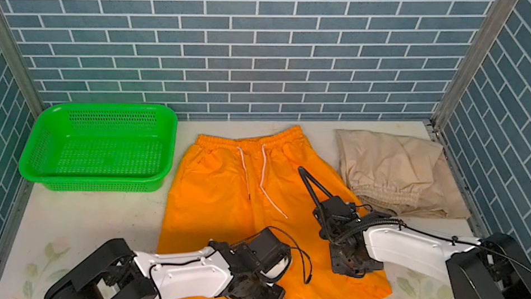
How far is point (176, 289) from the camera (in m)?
0.56
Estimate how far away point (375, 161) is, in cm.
109.7
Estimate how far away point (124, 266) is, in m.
0.52
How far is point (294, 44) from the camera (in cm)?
108.0
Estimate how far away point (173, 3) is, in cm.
99.2
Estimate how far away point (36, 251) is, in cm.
98.1
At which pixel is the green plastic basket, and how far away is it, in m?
(78, 148), 1.182 m
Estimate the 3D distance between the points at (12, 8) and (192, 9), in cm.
44.0
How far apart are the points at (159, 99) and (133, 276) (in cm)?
78.4
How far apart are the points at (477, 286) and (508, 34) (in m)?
0.78
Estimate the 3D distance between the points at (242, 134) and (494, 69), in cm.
67.0
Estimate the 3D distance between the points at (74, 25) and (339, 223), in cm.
79.7
